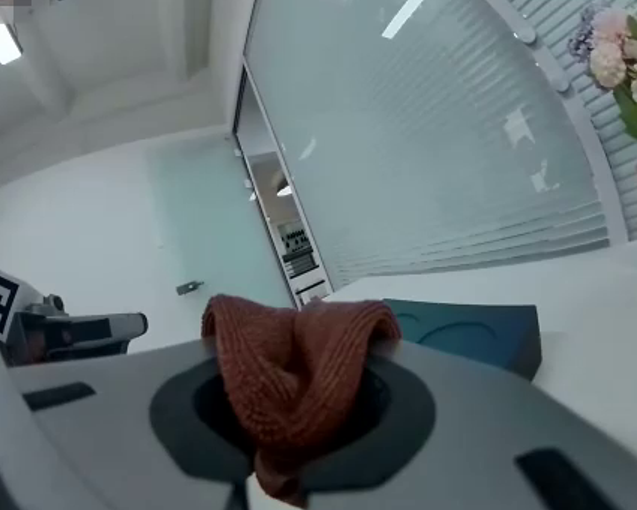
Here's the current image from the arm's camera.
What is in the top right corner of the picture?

A bunch of flowers

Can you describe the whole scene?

A tilted wrist or gripper camera looks across a white room with a large frosted glass panel and a narrow opening into another area. A reddish-brown knitted cloth is bunched up in the gripper, with a dark teal box on a white surface behind it. Flowers show at the upper right, and grey and black equipment is at the left edge.

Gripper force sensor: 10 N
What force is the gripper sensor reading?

10 N

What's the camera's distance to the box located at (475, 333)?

~20.0 centimetres

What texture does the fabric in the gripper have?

It has a ribbed, knitted texture.

